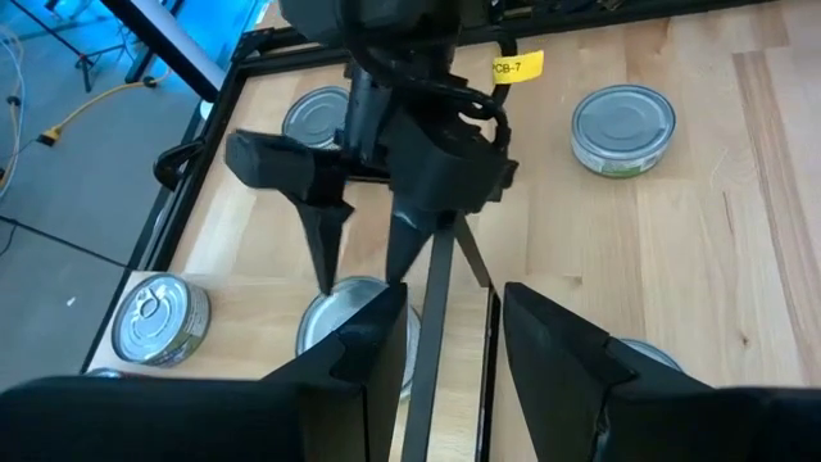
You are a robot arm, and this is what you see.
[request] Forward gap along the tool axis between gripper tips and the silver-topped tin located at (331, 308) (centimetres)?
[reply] 16.0 cm
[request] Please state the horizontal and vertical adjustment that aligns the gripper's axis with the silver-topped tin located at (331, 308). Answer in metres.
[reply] left: 0.068 m, down: 0.093 m
